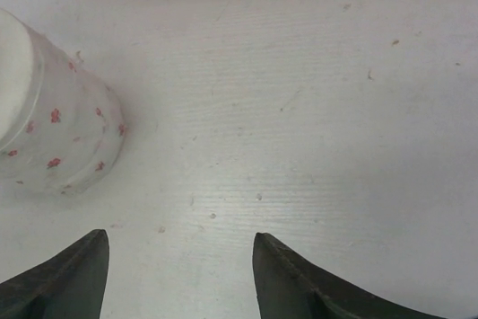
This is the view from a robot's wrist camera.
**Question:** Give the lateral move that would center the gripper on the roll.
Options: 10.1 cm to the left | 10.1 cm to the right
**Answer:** 10.1 cm to the left

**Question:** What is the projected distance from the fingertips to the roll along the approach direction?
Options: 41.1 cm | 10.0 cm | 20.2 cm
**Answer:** 10.0 cm

